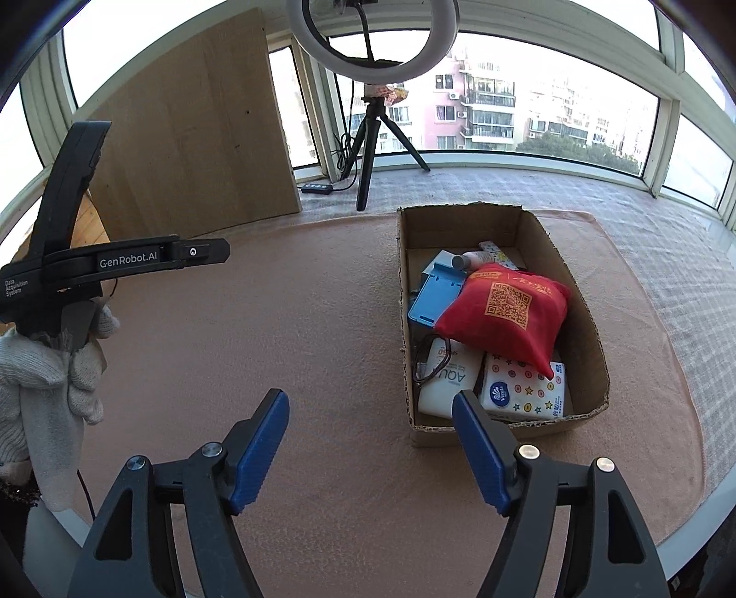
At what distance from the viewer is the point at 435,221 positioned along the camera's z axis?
33.3 cm

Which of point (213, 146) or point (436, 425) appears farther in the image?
point (213, 146)

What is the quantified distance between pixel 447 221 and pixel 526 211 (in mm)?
106

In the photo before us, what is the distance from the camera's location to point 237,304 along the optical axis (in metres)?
0.357

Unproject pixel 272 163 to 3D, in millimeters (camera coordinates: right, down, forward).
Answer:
(-167, -266, 414)

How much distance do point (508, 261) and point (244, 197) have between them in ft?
1.482

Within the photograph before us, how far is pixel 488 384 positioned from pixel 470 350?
1.35 inches

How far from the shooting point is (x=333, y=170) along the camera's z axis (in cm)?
51.5

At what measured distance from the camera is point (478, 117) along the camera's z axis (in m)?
0.465

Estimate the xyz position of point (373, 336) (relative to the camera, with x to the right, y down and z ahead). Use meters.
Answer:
(0.004, 0.018, 0.296)

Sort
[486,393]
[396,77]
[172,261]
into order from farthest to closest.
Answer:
[396,77]
[486,393]
[172,261]

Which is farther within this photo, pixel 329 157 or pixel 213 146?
pixel 329 157

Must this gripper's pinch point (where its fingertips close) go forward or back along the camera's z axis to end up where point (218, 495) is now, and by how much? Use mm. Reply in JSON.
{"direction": "back", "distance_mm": 74}

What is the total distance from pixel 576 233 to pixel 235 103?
60.3 centimetres

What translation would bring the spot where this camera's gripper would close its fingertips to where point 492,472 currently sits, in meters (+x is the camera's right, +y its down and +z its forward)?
(0.035, 0.008, -0.061)

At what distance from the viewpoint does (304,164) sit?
56.2 centimetres

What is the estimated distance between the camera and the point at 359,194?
440 mm

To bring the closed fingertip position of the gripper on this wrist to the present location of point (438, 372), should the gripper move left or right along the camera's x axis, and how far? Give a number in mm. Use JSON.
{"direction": "right", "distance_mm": 55}

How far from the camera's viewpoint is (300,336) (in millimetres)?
310

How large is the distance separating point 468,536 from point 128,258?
307 millimetres

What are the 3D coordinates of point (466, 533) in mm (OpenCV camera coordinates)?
(78, 171, 169)

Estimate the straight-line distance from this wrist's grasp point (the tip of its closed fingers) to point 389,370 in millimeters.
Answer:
144

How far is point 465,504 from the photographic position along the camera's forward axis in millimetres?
185

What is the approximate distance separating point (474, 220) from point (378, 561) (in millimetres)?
377

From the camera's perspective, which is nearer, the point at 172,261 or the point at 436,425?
the point at 172,261

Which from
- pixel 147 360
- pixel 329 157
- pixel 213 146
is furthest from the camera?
pixel 329 157

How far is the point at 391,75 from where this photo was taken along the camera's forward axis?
292mm
